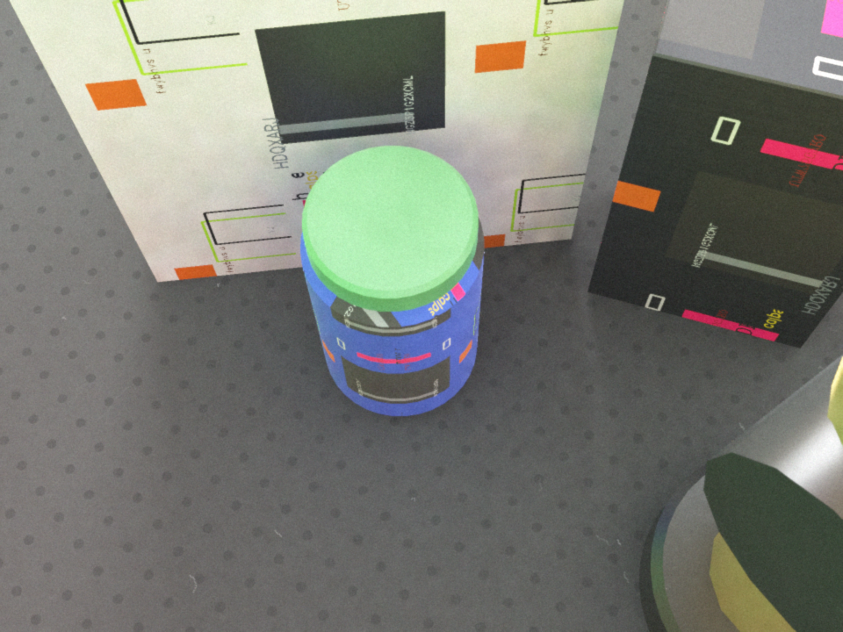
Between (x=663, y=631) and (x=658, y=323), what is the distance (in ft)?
0.482

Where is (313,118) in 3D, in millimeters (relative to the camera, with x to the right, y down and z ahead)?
(-41, -76, 409)

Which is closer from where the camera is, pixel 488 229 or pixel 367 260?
pixel 367 260

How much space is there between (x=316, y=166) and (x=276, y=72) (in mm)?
63

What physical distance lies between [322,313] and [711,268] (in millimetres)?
168

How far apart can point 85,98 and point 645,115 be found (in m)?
0.200

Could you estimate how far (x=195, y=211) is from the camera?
18.13 inches

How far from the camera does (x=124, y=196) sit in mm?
443

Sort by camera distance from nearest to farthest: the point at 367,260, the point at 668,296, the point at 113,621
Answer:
the point at 367,260 < the point at 113,621 < the point at 668,296

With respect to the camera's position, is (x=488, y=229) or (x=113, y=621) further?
(x=488, y=229)

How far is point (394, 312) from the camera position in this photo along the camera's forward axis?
38.8 cm

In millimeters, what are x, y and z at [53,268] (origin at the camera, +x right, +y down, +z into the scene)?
(-178, -23, 518)

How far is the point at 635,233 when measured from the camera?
448mm

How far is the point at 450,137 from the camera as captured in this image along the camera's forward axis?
0.431m

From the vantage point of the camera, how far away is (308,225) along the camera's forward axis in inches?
15.21

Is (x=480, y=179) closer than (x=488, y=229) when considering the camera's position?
Yes

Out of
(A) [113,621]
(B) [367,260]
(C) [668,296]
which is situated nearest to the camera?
(B) [367,260]

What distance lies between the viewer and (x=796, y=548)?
0.288 m

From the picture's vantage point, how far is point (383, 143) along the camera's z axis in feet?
1.410

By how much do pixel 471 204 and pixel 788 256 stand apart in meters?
0.137

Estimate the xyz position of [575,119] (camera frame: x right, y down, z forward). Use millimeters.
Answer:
(62, -79, 429)

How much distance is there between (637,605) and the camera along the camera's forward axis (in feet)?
1.460

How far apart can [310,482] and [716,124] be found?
0.228 metres
